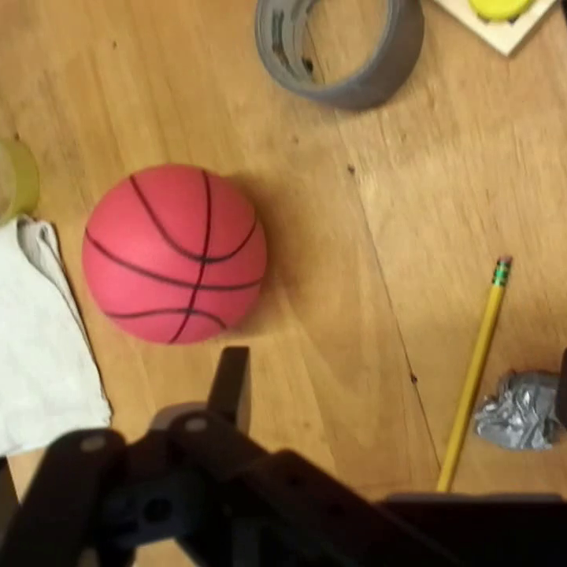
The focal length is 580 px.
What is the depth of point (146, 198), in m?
0.330
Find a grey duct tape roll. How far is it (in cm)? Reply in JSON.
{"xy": [363, 91], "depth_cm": 34.2}
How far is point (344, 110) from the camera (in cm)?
38.0
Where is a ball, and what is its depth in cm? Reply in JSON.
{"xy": [174, 246], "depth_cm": 32.7}
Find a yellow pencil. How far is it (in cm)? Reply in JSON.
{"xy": [500, 278], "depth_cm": 33.7}
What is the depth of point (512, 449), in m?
0.336
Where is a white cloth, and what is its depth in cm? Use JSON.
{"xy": [31, 372], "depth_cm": 55.3}
